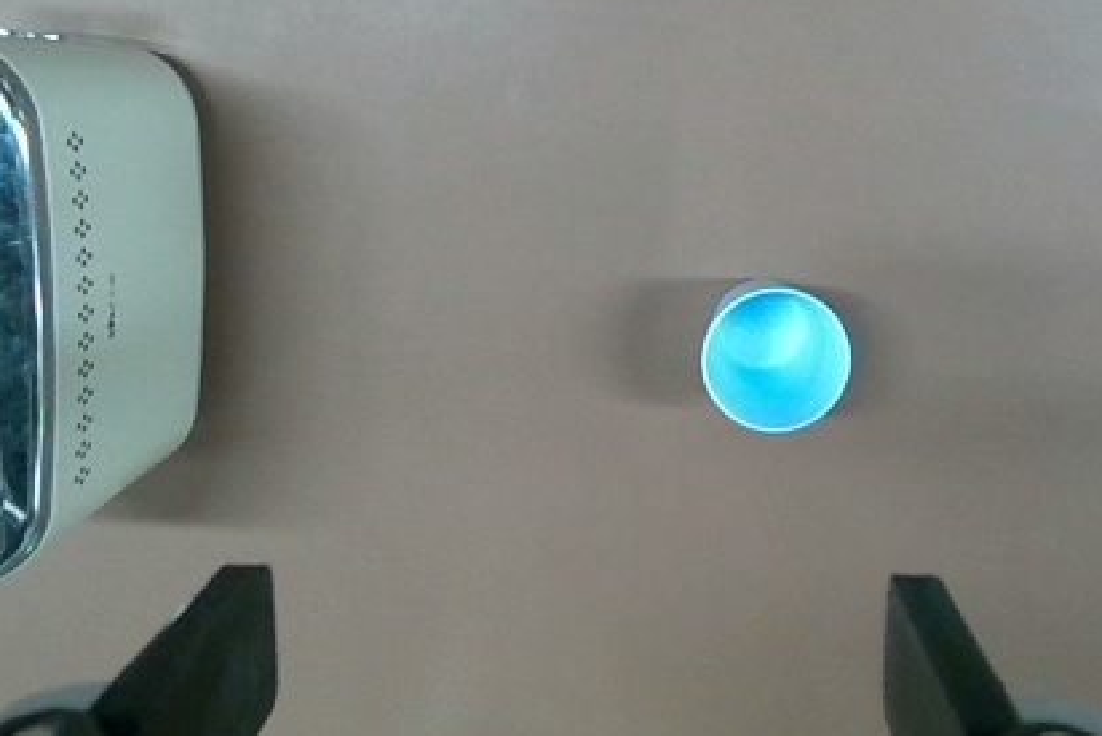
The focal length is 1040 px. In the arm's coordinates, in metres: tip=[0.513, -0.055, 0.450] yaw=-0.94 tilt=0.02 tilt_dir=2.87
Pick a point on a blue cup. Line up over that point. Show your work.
Blue cup: at (779, 354)
Going straight down, the gripper lands at: (643, 266)
Offset right in the picture: about 0.078 m
Offset up in the picture: about -0.051 m
Picture right, in the arm's axes = (cos(yaw), sin(yaw)) = (cos(-0.94), sin(-0.94)) = (0.590, -0.808)
Picture up, in the arm's axes = (-sin(yaw), cos(yaw)) = (0.808, 0.590)
Move = offset right * picture right + offset up * picture up = 0.078 * (0.590, -0.808) + (-0.051) * (0.808, 0.590) = (0.005, -0.093) m
New position = tip + move = (0.513, -0.055) + (0.005, -0.093) = (0.518, -0.148) m
Distance to move = sqrt(0.005^2 + (-0.093)^2) = 0.093 m
Lined up to begin with (within 0.02 m)? 0.093 >= 0.02, so no
